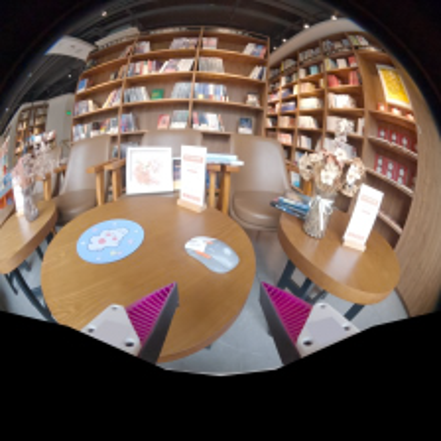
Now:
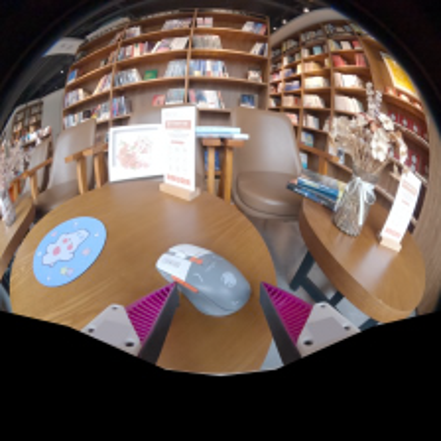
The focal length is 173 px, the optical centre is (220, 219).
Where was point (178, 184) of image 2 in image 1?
[191, 200]
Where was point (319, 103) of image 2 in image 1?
[313, 124]
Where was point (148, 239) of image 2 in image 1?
[175, 235]
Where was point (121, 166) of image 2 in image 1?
[136, 181]
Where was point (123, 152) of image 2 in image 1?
[138, 169]
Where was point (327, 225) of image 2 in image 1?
[297, 231]
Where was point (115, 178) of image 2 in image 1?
[131, 191]
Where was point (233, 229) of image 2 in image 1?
[229, 231]
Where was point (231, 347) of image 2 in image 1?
[228, 288]
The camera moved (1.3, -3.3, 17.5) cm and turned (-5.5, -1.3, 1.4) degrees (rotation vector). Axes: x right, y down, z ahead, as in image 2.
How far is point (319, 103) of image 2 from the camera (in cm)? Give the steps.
Same point in image 1: (313, 124)
Lens distortion: too large to triangulate
Estimated depth ~ 174.3 cm
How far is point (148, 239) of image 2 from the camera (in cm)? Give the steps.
Same point in image 1: (175, 235)
Lens distortion: too large to triangulate
Estimated depth ~ 27.4 cm
